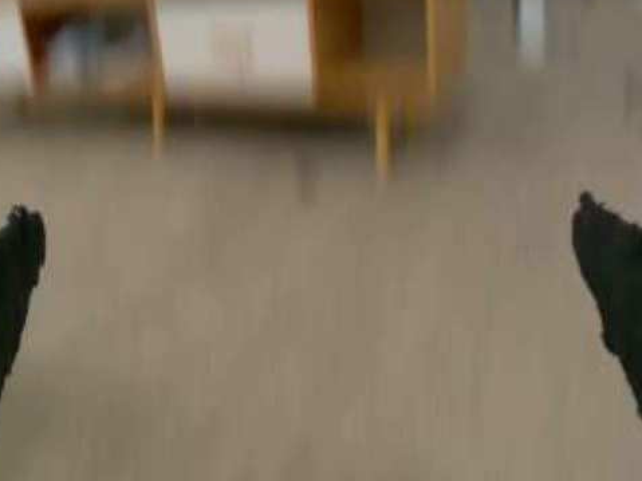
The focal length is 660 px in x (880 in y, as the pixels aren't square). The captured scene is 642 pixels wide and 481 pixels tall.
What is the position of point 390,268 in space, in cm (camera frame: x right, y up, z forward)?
(12.7, -3.6, 121.9)

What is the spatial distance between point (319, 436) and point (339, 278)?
352 mm

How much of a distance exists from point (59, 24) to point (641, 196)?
1.614 metres

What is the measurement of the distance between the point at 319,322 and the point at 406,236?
0.289m

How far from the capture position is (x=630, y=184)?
1.381 meters

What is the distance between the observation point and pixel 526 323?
1.052m

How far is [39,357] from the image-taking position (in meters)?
1.103

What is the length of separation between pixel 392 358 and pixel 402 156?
0.690m

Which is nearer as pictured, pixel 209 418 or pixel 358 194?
pixel 209 418

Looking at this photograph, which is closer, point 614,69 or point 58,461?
point 58,461

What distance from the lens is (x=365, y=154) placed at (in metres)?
1.659

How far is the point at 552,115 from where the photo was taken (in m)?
1.733

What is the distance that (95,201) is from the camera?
5.298 feet

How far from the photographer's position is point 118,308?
1.203 m

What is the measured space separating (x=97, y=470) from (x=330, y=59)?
96.6 centimetres

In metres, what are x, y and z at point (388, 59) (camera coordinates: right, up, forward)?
(0.167, 0.346, 1.668)

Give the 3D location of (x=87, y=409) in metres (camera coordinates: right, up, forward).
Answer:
(-0.360, -0.195, 0.982)

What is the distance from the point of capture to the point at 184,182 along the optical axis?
1.646 metres

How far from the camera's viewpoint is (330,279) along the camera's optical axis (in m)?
1.215

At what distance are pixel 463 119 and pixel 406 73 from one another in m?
0.291

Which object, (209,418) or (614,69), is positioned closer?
(209,418)
